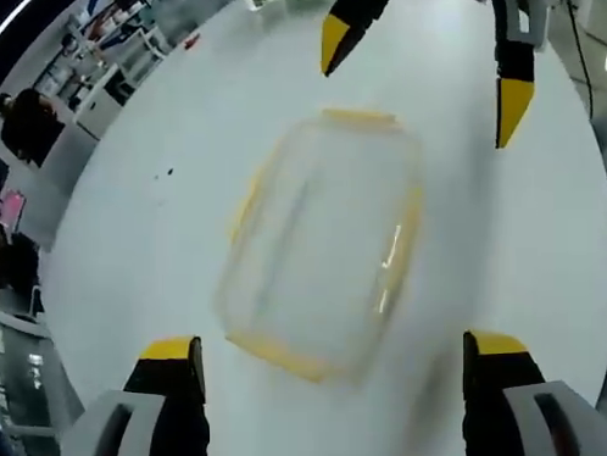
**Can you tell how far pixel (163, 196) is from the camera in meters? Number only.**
0.347

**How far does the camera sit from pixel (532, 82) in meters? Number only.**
0.084

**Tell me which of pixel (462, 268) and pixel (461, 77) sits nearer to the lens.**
pixel (462, 268)

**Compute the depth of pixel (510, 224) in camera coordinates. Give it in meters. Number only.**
0.174

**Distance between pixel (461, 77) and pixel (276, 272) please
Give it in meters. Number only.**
0.329

